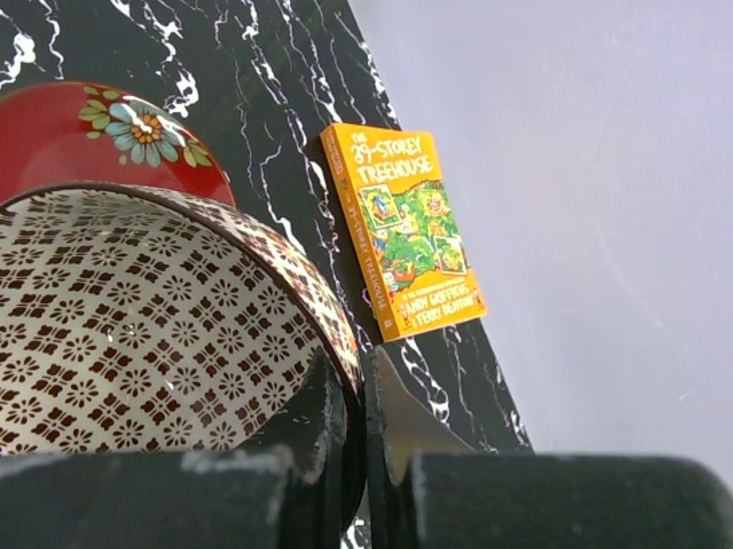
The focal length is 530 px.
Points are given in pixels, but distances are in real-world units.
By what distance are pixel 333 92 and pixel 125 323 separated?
39.6 cm

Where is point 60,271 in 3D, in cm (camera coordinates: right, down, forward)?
(-9.4, -0.1, 16.0)

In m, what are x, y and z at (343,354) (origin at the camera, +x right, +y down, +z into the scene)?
(-0.005, 0.018, 0.116)

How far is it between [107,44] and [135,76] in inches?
1.05

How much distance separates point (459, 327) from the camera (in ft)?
1.72

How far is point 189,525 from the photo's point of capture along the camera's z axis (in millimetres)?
33

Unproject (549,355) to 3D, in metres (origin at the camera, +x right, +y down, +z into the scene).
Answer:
(0.198, 0.089, 0.566)

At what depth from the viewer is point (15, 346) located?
16.5 centimetres

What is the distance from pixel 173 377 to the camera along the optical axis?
17.9 cm

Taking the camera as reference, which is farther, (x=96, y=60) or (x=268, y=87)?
(x=268, y=87)

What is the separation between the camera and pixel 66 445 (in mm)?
175

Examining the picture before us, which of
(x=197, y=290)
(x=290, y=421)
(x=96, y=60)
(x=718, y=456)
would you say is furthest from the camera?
(x=718, y=456)

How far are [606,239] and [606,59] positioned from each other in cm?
16.5

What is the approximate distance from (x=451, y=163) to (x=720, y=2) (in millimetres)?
272

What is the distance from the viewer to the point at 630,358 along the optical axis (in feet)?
1.69

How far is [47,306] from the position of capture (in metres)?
0.16

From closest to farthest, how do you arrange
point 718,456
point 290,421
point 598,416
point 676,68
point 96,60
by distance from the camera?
point 290,421 < point 96,60 < point 676,68 < point 718,456 < point 598,416

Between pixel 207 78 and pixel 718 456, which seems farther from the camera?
pixel 718 456

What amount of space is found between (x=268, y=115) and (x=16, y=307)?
0.32 metres

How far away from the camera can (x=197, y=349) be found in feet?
0.57

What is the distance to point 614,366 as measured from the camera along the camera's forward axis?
52.6 centimetres

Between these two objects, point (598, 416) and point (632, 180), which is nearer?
point (632, 180)

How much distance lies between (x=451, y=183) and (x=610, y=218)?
0.18 metres
